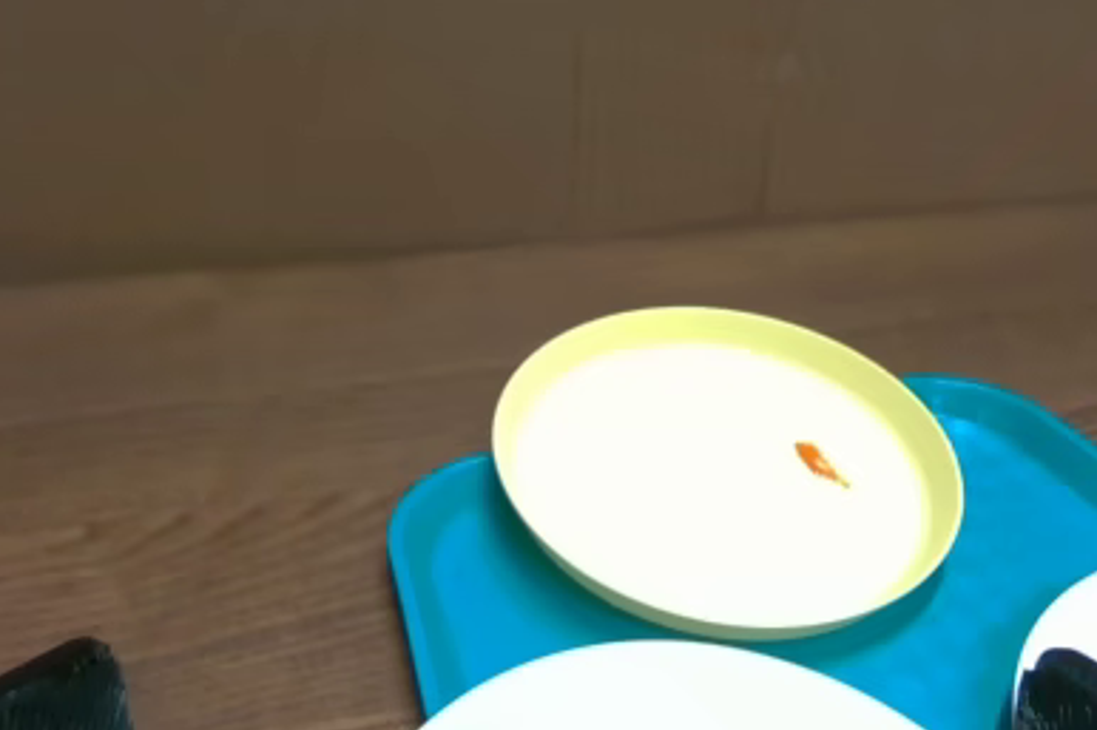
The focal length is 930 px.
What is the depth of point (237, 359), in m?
0.49
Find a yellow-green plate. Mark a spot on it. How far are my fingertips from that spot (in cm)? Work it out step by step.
Where the fingertips would meet: at (562, 690), depth ~ 9.5 cm
Yellow-green plate: at (728, 472), depth ~ 38.6 cm
Ahead = object depth - fingertip depth = 38.6 - 9.5 = 29.1 cm
Right of the fingertips ~ 6.7 cm
Down from the fingertips ~ 1.2 cm
Total distance = sqrt(ahead**2 + right**2 + down**2) = sqrt(29.1**2 + 6.7**2 + 1.2**2) = 29.9 cm
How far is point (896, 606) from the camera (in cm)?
33.6
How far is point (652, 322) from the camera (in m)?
0.43
